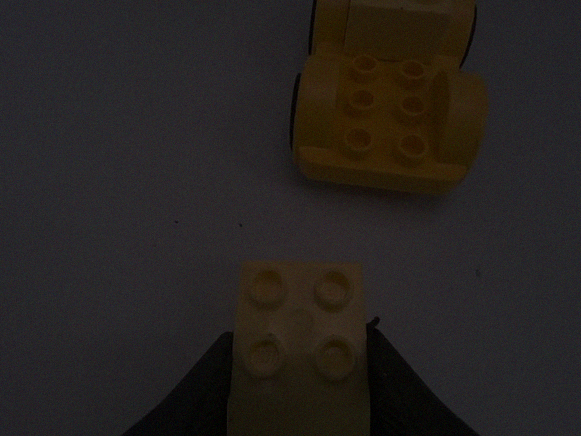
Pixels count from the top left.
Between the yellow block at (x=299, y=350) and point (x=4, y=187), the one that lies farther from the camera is point (x=4, y=187).
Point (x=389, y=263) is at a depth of eleven centimetres.
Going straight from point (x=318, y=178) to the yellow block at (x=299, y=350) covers five centimetres.
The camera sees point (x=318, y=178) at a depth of twelve centimetres.
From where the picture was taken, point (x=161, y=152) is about thirteen centimetres away.
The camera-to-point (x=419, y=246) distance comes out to twelve centimetres.
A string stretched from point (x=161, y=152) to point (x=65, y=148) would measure four centimetres.
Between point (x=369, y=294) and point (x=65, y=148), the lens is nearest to point (x=369, y=294).
